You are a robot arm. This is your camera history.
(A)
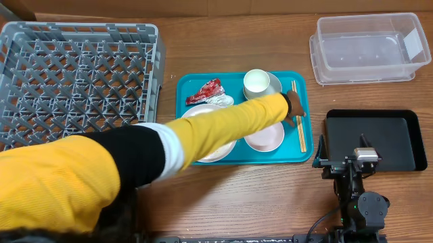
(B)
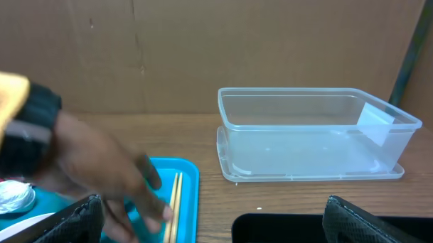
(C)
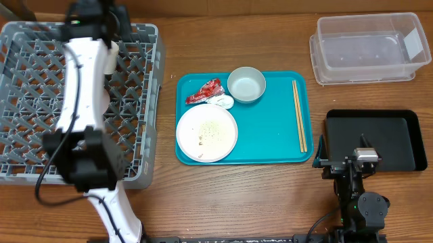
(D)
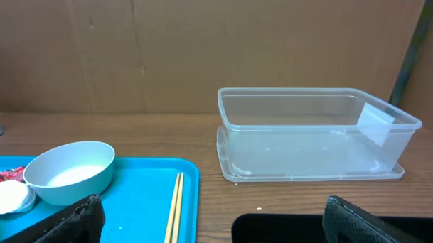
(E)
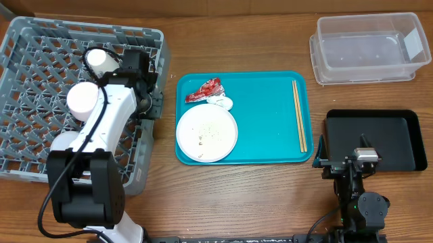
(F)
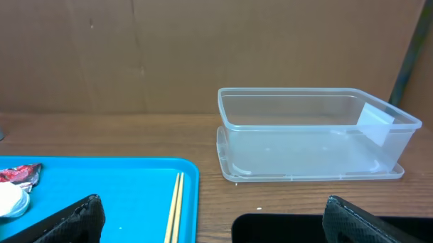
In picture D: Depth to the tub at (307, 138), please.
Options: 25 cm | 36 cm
36 cm
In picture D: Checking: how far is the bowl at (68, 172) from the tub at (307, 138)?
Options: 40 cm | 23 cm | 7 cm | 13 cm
40 cm
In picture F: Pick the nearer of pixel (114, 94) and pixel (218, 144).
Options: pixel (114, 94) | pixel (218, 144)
pixel (218, 144)
